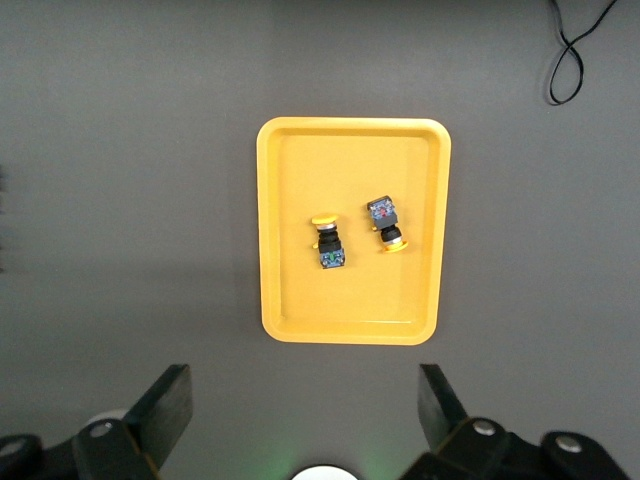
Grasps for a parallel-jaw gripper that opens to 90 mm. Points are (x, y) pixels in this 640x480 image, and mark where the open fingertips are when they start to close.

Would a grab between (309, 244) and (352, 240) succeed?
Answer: Yes

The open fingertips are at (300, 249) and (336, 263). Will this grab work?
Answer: No

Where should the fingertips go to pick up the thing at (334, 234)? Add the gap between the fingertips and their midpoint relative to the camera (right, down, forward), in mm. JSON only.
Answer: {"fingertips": [[312, 241], [346, 235]], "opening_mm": 52, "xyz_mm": [10, -4, 581]}

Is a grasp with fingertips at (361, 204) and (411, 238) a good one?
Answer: Yes

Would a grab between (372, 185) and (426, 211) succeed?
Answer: No

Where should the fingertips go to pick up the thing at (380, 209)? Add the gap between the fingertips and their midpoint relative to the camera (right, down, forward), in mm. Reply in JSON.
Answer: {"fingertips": [[366, 229], [402, 216]], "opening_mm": 57, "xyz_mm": [91, -27, 572]}

